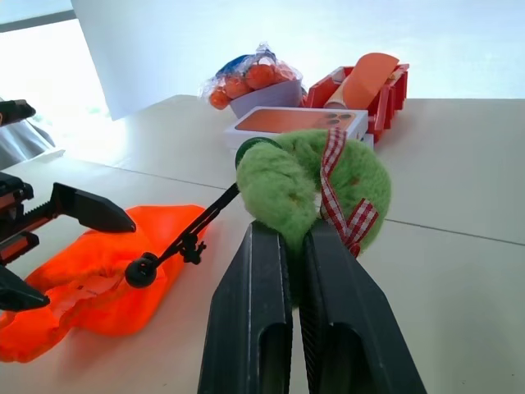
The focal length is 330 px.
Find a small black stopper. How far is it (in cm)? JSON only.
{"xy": [141, 272], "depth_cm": 18.8}
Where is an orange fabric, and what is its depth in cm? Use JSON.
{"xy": [86, 287], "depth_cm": 22.3}
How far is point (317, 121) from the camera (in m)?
0.454
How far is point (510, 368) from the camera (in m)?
0.185
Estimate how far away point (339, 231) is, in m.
0.092
